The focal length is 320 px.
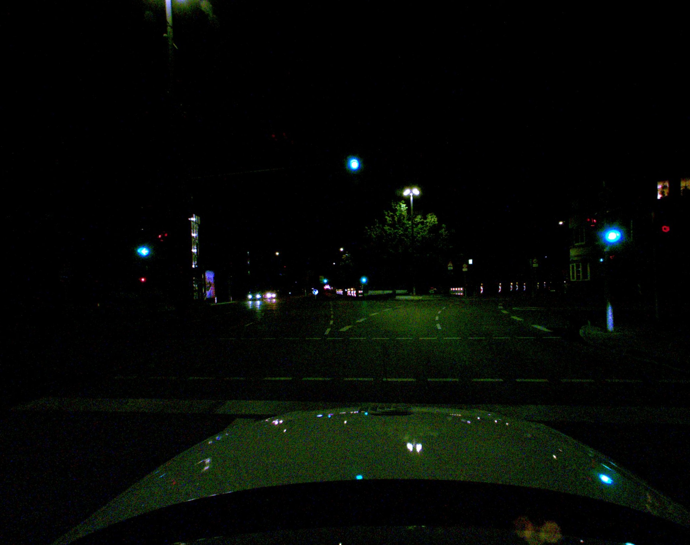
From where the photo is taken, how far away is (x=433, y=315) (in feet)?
50.5

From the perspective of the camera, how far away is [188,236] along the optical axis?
70.4 m

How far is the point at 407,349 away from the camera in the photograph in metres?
7.63

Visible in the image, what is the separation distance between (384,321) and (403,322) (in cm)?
111

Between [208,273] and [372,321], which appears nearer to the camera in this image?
[372,321]

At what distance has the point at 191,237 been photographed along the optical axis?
72.3 metres

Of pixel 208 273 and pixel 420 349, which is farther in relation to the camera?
pixel 208 273

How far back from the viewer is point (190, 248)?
234ft

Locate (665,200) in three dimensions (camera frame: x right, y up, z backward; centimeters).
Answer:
(2497, 559, -2265)

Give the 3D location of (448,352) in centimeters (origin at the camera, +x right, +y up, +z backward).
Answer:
(237, -179, -706)

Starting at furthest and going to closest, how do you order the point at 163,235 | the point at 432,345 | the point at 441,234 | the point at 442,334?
the point at 163,235 > the point at 441,234 > the point at 442,334 > the point at 432,345

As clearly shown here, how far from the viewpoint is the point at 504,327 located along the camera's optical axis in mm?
10598

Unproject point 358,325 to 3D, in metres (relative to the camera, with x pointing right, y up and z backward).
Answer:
(0.62, -2.08, -12.79)

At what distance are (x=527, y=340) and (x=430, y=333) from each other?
2.94m

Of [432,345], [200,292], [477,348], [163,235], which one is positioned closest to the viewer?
[477,348]

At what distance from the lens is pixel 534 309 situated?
15977mm

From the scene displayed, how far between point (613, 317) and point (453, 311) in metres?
7.15

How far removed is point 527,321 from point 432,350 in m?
6.85

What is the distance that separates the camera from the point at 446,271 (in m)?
41.5

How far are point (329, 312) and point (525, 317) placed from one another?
11295mm

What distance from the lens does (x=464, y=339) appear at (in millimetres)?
8649

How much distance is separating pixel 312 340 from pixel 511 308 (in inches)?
505

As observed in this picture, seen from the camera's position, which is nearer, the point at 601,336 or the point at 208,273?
the point at 601,336
